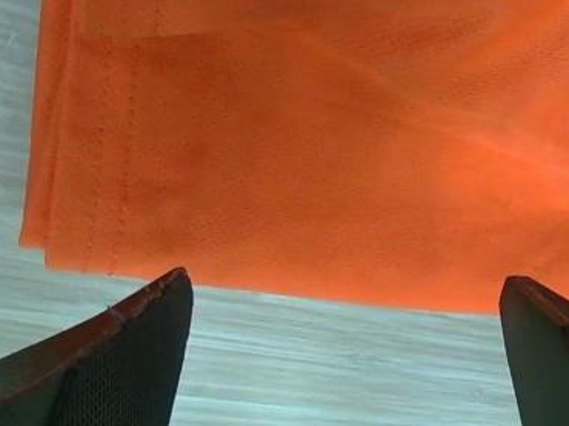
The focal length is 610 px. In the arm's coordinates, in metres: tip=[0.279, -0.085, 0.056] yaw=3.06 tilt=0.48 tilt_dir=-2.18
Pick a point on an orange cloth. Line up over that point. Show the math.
Orange cloth: pixel (412, 73)
Going straight down, the gripper lands at: (317, 212)
Offset right in the image ≈ 0.030 m
Offset up in the image ≈ 0.041 m
Image right, in the arm's axes = (cos(yaw), sin(yaw)) = (cos(3.06), sin(3.06)) = (-0.997, 0.082)
Image up, in the arm's axes = (-sin(yaw), cos(yaw)) = (-0.082, -0.997)
Move = offset right · image right + offset up · image up = 0.030 · (-0.997, 0.082) + 0.041 · (-0.082, -0.997) = (-0.033, -0.038) m
Target = tip + move = (0.279, -0.085) + (-0.033, -0.038) = (0.246, -0.123) m
Length of the move = √((-0.033)² + (-0.038)²) = 0.050 m
Lined up already (within 0.02 m)? 0.050 ≥ 0.02, so no
